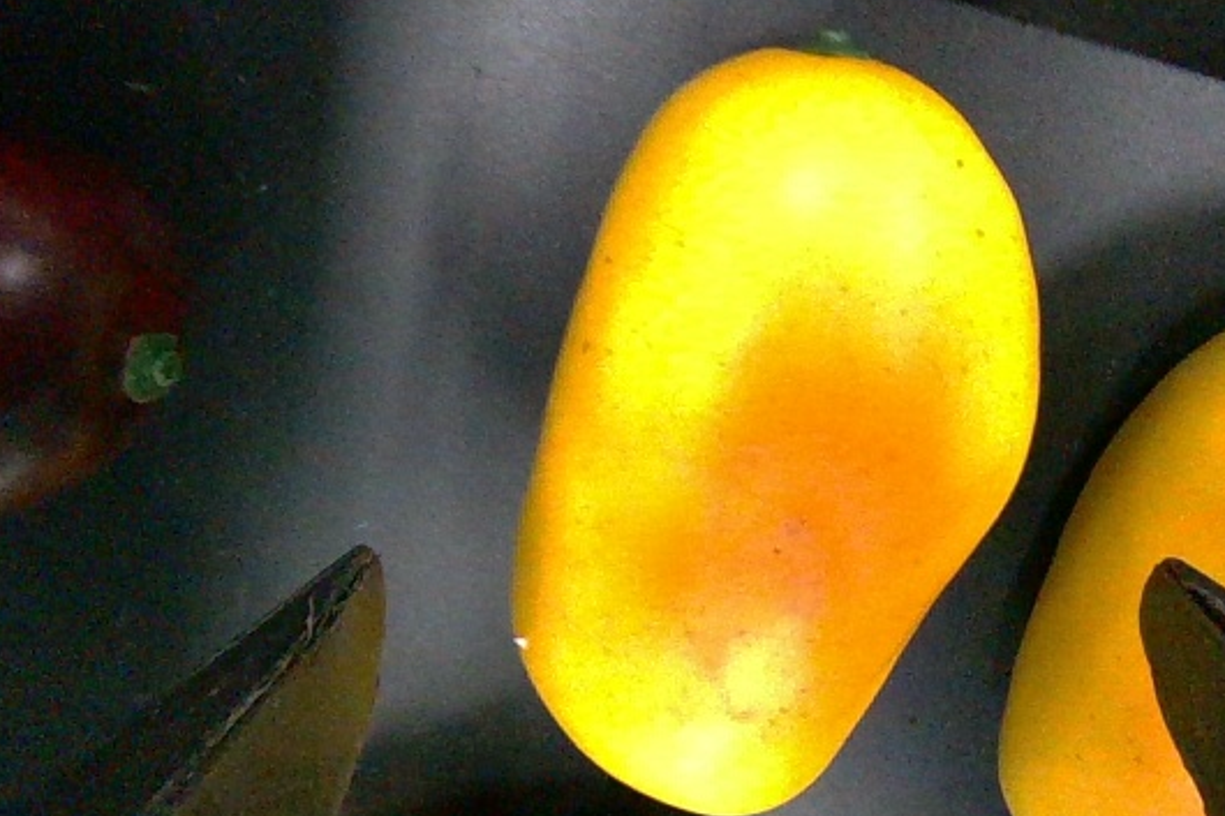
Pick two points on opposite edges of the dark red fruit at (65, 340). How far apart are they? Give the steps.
Actual size ≈ 4.3 cm
Endpoints: (65, 153), (65, 484)
Apparent size = 484 - 153 = 331 px
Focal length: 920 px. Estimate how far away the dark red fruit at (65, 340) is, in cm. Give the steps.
Distance = focal length · actual size / apparent size = 920 · 4.3 / 331 = 12.0 cm
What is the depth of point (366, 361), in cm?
15.9
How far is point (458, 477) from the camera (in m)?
0.167
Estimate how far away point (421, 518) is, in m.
0.171
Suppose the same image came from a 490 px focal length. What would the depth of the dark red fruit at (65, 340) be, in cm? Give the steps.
Distance = focal length · actual size / apparent size = 490 · 4.3 / 331 = 6.4 cm
